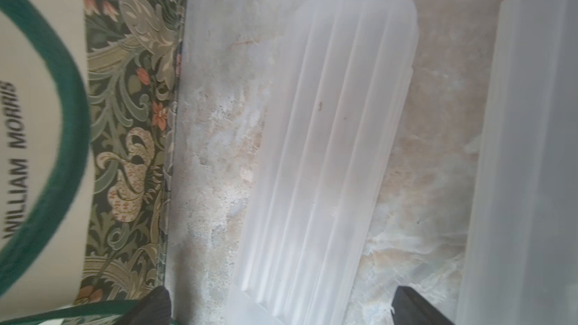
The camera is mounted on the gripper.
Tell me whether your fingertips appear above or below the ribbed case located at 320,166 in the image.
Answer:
below
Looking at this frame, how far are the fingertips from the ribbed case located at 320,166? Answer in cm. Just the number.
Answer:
7.6
